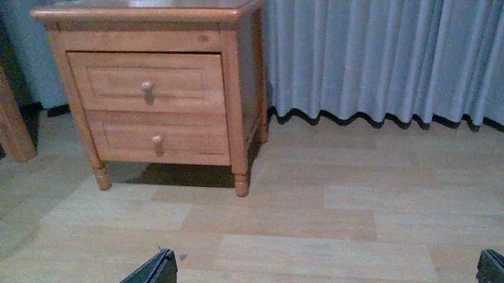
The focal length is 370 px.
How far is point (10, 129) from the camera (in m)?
1.179
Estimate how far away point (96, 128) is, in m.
0.954
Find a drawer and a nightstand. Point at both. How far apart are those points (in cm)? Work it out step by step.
Drawer: pixel (115, 82), depth ≈ 88.6 cm
Nightstand: pixel (162, 75), depth ≈ 86.9 cm
Gap across the image ≈ 12.2 cm
Depth gap = 88.6 - 86.9 = 1.7 cm
Distance = √(gap across the image² + depth gap²) = √(12.2² + 1.7²) = 12.3 cm
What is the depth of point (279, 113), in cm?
137.8
